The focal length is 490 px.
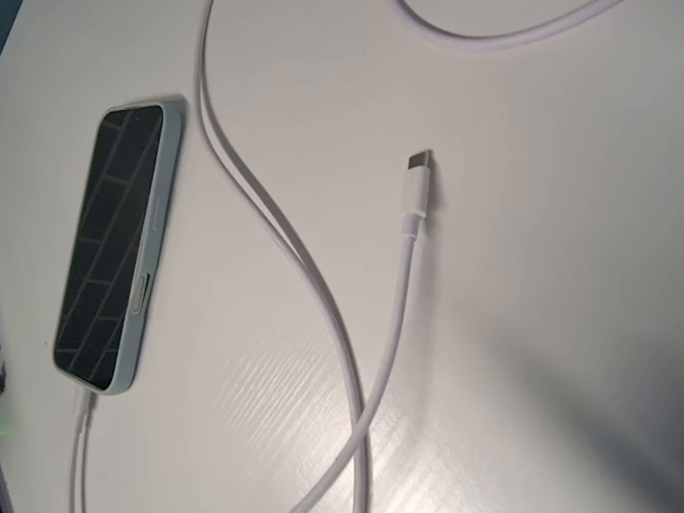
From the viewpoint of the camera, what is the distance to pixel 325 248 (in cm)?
20.0

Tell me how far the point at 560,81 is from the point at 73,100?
32.1 cm

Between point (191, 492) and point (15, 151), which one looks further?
point (15, 151)

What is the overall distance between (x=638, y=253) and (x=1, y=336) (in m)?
0.387

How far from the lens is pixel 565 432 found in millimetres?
142

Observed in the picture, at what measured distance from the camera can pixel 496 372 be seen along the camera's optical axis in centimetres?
15.5

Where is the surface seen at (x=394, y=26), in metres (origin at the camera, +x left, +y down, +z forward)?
(-0.021, -0.087, 0.201)

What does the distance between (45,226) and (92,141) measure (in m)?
0.067

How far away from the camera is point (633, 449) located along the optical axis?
13.3cm

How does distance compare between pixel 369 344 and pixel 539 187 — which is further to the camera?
pixel 369 344

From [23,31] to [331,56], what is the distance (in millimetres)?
350

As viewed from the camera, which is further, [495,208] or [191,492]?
[191,492]

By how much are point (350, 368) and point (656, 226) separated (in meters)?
0.105

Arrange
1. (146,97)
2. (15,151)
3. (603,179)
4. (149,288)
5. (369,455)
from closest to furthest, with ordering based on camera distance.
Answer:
(603,179) < (369,455) < (149,288) < (146,97) < (15,151)

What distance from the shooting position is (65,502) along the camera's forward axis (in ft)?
0.880

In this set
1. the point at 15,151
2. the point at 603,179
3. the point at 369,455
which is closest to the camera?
the point at 603,179

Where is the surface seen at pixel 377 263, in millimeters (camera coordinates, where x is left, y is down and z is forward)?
(-13, 3, 186)

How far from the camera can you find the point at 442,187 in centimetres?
17.7

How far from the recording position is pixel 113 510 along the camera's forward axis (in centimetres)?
24.4

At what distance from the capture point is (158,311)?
0.826ft

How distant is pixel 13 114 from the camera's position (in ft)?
1.307

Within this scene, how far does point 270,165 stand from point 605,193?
136 mm

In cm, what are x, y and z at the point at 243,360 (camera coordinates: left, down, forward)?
(4.3, 4.3, 21.4)
